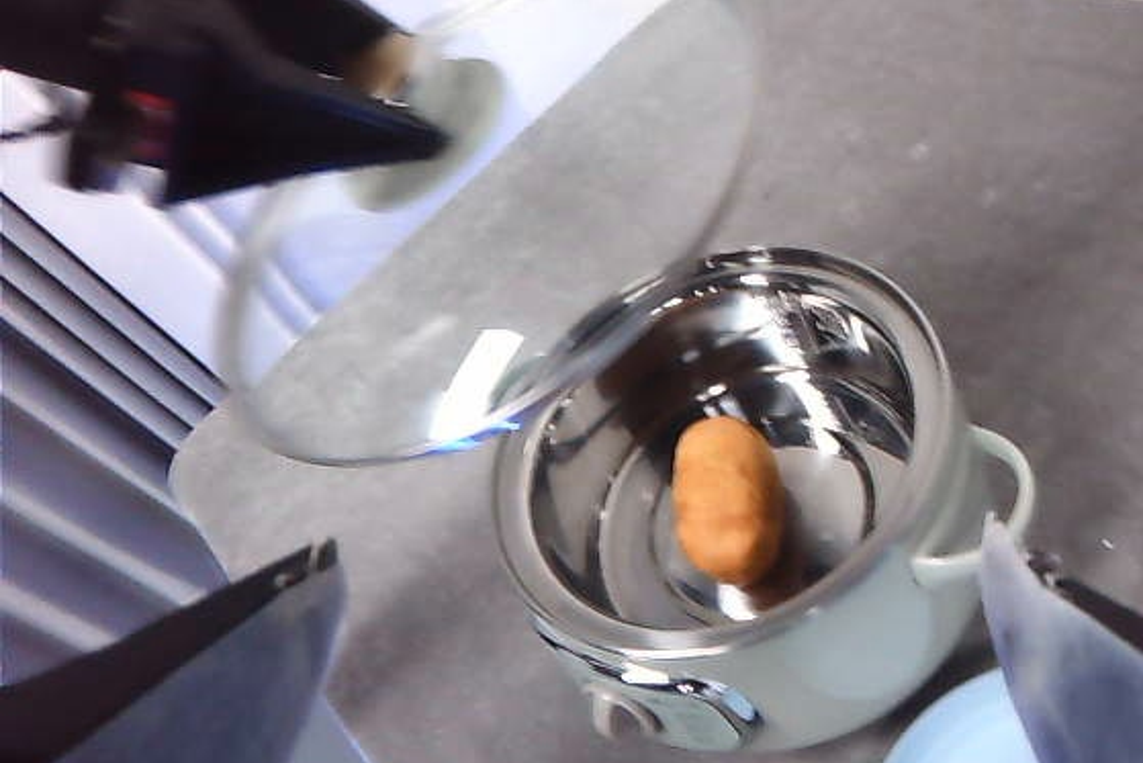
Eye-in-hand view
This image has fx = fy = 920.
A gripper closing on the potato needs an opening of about 2.1 inches.
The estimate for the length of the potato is 3.4 inches.
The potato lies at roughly 18.0 inches from the camera.
